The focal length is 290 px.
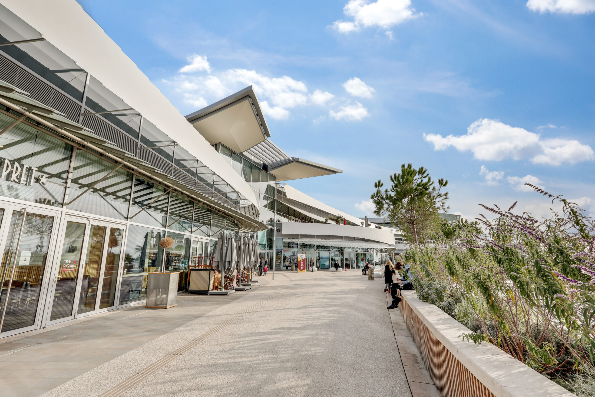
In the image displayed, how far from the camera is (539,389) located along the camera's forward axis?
1.64 m

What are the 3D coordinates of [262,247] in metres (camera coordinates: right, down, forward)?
(-3.34, 4.63, 27.75)

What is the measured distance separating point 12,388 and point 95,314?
13.1 feet

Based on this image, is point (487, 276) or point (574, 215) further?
point (487, 276)

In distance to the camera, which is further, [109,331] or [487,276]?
[109,331]

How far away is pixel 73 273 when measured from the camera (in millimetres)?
6031

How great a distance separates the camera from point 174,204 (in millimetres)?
10359

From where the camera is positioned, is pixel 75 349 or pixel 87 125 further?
pixel 87 125

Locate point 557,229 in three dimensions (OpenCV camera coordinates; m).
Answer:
(2.01, 0.24, 2.25)

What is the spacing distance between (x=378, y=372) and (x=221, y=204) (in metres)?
7.98

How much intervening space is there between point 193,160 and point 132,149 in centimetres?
387

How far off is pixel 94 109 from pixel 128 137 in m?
1.48

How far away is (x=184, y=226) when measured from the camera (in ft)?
36.6

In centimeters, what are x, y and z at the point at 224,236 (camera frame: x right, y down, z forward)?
(-277, 144, 1106)

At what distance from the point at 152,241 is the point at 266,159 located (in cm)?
2104

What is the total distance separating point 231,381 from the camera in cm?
328

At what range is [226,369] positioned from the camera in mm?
3631

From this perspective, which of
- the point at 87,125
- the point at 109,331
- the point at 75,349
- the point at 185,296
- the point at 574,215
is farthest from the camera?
the point at 185,296

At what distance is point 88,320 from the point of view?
6.06 meters

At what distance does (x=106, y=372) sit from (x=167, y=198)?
7.03 meters

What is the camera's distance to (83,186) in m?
6.31

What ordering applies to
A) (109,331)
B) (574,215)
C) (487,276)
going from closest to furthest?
(574,215) < (487,276) < (109,331)

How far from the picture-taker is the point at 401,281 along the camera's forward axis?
336 inches
